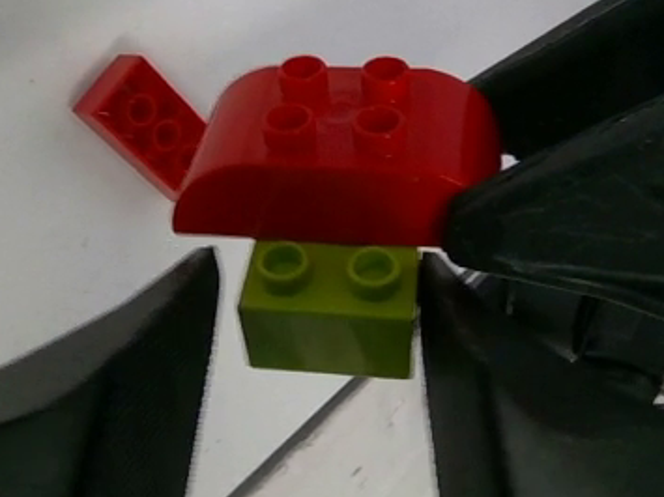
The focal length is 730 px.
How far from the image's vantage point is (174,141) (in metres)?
0.306

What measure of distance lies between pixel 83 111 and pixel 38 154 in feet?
0.081

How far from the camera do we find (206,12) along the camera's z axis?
1.068 ft

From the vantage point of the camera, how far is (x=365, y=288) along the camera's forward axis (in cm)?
12.4

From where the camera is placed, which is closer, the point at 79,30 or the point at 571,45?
the point at 571,45

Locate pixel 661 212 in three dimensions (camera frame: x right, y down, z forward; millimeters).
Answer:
(52, -6, 113)

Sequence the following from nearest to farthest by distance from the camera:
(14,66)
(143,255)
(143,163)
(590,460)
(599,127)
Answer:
(590,460) < (599,127) < (14,66) < (143,163) < (143,255)

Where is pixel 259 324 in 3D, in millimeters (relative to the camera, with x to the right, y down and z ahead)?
(-13, 13, 130)

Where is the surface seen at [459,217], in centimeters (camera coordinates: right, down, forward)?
(2.1, -0.5, 12.1)

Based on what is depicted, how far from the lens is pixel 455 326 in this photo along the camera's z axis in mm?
103

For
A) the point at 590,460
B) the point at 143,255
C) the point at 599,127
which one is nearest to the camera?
the point at 590,460

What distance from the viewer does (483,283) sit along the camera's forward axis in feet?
1.717

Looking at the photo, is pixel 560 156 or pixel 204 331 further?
pixel 204 331

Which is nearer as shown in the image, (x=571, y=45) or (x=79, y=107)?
(x=571, y=45)

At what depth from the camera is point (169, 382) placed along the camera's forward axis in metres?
0.112

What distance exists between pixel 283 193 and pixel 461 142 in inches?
1.29

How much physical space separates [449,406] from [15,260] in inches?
9.36

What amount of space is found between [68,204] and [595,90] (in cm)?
22.5

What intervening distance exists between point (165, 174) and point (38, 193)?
0.050m

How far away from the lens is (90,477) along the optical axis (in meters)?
0.080

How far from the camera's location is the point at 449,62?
0.455 m

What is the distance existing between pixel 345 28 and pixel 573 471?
362mm

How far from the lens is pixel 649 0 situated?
5.16 inches
